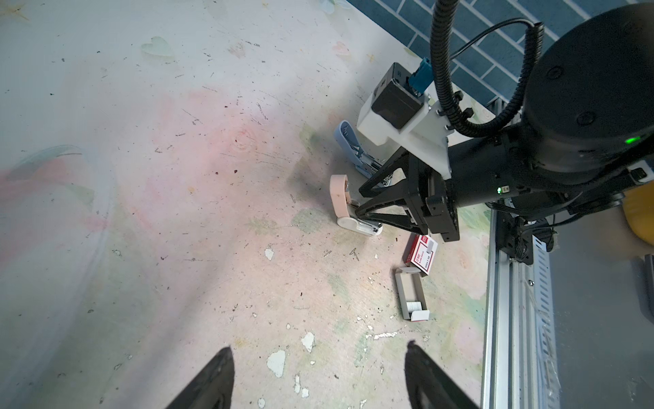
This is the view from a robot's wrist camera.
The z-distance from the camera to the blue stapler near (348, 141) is 30.6 cm.
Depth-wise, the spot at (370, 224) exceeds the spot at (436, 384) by 21.2 cm.
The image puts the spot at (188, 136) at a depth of 26.8 cm.
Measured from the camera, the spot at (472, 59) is 52.4 cm away.
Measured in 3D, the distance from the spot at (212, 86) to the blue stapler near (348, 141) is 19.3 cm.
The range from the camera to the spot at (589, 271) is 44.6 cm.
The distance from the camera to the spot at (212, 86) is 30.2 cm.
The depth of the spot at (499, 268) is 36.7 cm.
